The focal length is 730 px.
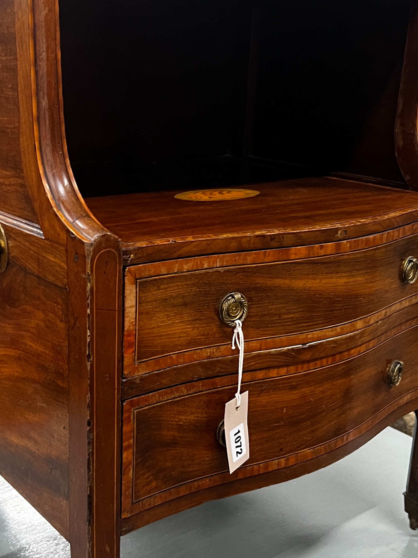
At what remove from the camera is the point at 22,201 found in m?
1.01

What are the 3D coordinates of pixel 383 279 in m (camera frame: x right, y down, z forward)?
(0.29, 0.00, 1.24)

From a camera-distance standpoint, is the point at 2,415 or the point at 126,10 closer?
the point at 2,415

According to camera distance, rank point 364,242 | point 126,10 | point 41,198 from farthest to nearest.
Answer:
point 126,10 → point 364,242 → point 41,198

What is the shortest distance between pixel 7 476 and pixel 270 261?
0.57 metres

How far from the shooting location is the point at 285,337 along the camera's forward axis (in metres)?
1.12

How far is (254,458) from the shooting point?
1.16 metres

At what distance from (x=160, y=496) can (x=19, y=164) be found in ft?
1.70

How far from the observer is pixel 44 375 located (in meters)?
1.03

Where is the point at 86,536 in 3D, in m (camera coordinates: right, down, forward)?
(-0.17, 0.35, 0.99)

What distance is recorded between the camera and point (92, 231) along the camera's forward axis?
2.91ft

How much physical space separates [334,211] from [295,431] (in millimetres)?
370

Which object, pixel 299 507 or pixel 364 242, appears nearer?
pixel 364 242

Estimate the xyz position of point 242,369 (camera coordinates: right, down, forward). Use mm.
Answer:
(50, 135, 1098)

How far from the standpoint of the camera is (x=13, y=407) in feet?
3.72

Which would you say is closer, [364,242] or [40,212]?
[40,212]

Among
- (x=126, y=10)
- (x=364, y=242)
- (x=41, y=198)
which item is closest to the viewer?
(x=41, y=198)

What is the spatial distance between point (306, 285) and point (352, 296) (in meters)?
0.11

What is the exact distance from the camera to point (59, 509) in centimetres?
106

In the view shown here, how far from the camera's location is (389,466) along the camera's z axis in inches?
71.3

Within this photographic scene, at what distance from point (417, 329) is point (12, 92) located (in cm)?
86

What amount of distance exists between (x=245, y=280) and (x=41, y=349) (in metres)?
0.31

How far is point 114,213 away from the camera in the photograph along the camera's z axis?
1162mm
